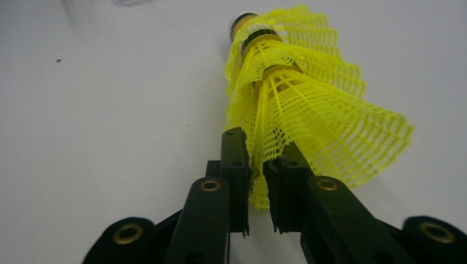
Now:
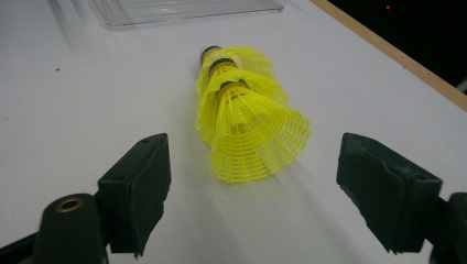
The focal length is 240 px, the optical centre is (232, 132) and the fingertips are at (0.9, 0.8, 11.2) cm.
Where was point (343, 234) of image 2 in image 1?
out of view
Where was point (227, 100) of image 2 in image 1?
[271, 90]
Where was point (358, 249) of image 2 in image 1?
out of view
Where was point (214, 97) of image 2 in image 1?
[250, 85]
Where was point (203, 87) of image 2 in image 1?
[234, 72]
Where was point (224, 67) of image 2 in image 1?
[263, 42]
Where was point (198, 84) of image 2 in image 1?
[228, 67]
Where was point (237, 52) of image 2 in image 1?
[281, 19]
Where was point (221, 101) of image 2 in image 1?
[262, 91]
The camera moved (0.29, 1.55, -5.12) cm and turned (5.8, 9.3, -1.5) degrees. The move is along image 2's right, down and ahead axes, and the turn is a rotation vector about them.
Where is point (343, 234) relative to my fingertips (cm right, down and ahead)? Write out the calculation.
In image 1: out of view, so can't triangulate
Estimated depth ≈ 15.5 cm
Right of the camera = (x − centre x) × depth ÷ focal length = (343 − 232) × 15.5 ÷ 240 = 7.2 cm
Down from the camera = (y − centre y) × depth ÷ focal length = (234 − 132) × 15.5 ÷ 240 = 6.6 cm
From the fingertips = (right, down, depth) − fingertips = (7.2, 6.6, 15.5) − (0.9, 0.8, 11.2) = (6.3, 5.8, 4.3) cm
If I closed now, would that point be between the fingertips? no
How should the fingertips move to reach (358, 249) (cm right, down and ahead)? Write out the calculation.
In image 1: out of view, so can't triangulate
Estimated depth ≈ 15.1 cm
Right of the camera = (x − centre x) × depth ÷ focal length = (358 − 232) × 15.1 ÷ 240 = 7.9 cm
Down from the camera = (y − centre y) × depth ÷ focal length = (249 − 132) × 15.1 ÷ 240 = 7.4 cm
From the fingertips = (right, down, depth) − fingertips = (7.9, 7.4, 15.1) − (0.9, 0.8, 11.2) = (7.0, 6.6, 3.9) cm
If I closed now, would that point be between the fingertips? no
